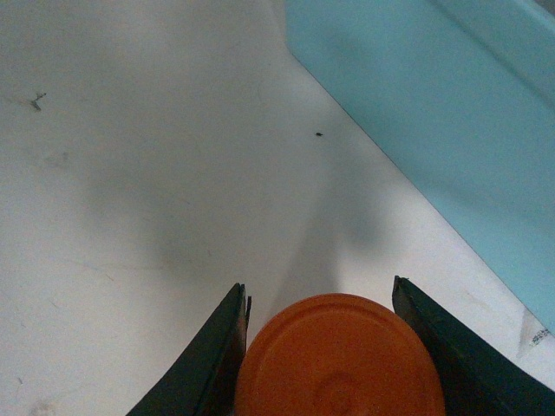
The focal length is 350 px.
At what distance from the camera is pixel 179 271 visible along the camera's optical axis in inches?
6.24

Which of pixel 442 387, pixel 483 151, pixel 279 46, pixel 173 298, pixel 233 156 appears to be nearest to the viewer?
pixel 442 387

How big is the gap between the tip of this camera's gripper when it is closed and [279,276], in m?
0.062

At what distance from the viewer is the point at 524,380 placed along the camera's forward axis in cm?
6.2

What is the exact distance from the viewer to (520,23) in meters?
0.088

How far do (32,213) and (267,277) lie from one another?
0.118 meters

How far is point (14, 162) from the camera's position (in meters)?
0.174

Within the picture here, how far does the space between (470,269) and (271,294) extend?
98 mm

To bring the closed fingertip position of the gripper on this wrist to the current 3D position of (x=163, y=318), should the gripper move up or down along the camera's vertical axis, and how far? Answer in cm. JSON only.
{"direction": "down", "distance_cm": 2.4}

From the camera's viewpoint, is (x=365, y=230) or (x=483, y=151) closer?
(x=483, y=151)

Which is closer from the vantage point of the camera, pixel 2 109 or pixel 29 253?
pixel 29 253

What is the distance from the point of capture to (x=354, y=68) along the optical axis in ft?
0.529

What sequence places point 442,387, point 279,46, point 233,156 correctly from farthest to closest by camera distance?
point 279,46 → point 233,156 → point 442,387

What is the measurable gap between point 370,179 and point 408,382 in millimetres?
125

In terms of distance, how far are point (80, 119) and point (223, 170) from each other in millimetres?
84

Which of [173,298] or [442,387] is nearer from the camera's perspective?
[442,387]

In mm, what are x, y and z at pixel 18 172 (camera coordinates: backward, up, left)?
(-172, 20, 131)

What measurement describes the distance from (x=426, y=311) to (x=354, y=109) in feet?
0.421

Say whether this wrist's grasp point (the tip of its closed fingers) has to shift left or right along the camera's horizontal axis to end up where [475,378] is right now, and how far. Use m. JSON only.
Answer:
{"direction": "right", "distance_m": 0.030}

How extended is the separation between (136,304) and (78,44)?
6.19 inches

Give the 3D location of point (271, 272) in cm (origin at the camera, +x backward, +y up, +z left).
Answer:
(-16.1, -2.8, 0.3)

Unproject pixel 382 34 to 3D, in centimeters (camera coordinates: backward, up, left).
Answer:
(-13.2, 6.9, -4.0)

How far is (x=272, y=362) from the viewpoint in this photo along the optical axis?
0.239 feet

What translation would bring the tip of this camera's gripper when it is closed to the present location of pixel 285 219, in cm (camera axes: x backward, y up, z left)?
(-7.1, 1.9, 0.4)

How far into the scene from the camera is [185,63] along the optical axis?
0.199m

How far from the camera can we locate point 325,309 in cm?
7.7

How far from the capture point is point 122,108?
0.187 metres
